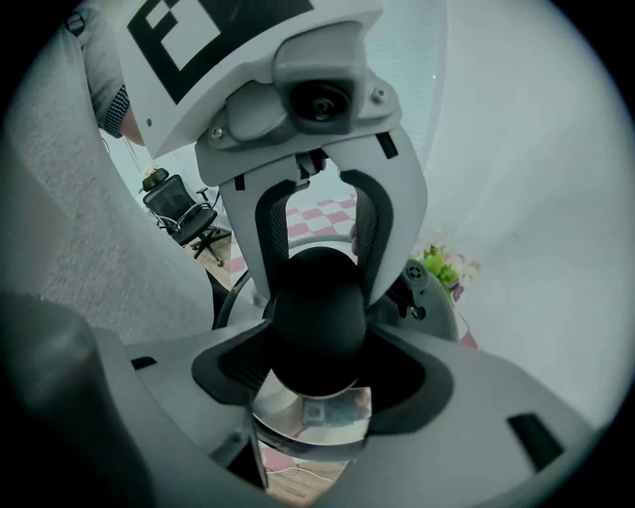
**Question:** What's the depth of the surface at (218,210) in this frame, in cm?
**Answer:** 154.7

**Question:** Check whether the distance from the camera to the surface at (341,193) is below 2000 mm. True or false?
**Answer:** True.

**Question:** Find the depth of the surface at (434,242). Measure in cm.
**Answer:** 27.2

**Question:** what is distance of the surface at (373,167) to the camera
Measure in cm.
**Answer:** 7.6

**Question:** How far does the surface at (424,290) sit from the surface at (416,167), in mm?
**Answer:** 103

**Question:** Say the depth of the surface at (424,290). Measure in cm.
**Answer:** 11.8

